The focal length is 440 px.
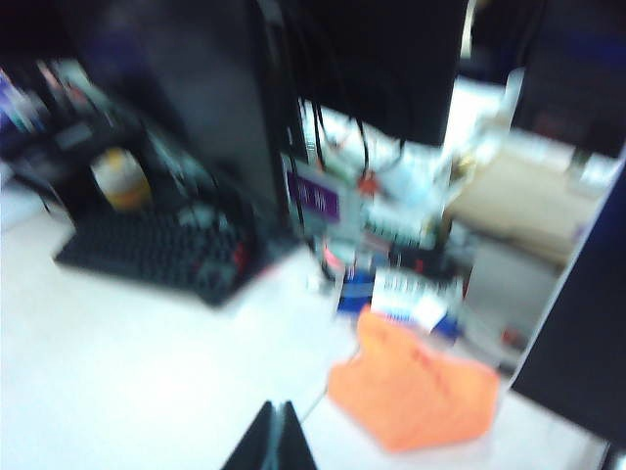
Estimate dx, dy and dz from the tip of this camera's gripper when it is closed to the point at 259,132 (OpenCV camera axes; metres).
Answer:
(-0.050, -0.137, 0.346)

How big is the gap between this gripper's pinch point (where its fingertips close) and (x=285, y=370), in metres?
0.597

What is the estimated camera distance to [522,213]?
2.199ft

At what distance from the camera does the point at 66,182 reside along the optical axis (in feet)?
2.775

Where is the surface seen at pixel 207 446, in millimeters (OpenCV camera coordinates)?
(-148, 283, 597)

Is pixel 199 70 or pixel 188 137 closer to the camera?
pixel 199 70

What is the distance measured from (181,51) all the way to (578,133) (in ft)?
1.705

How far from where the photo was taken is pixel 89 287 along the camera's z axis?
2.639ft

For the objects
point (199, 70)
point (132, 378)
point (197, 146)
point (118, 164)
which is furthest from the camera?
point (118, 164)

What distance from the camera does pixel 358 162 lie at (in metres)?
0.815

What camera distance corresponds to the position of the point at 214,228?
0.809 m

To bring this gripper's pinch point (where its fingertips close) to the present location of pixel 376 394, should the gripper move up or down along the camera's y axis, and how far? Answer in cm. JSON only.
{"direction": "down", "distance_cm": 18.2}

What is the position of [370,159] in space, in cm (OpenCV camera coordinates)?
(9.4, -13.6, 81.2)

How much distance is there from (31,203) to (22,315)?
315mm

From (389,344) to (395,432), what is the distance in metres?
0.126

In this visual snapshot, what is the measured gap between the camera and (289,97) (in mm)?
712

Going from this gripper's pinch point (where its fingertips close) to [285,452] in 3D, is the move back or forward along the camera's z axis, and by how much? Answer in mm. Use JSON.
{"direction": "back", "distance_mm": 18}

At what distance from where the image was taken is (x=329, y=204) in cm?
74.3

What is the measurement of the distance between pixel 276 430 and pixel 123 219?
2.804 ft

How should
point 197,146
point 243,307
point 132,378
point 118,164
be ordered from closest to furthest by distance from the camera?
point 197,146, point 132,378, point 243,307, point 118,164

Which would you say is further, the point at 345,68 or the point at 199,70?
the point at 345,68

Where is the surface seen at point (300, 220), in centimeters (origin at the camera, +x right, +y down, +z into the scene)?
(-3.3, -2.4, 82.0)

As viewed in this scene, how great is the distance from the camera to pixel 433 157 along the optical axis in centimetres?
81.9

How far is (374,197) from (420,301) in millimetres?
208

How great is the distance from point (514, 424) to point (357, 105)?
516 millimetres

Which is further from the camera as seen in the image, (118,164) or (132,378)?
(118,164)

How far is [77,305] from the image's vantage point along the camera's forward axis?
0.777m
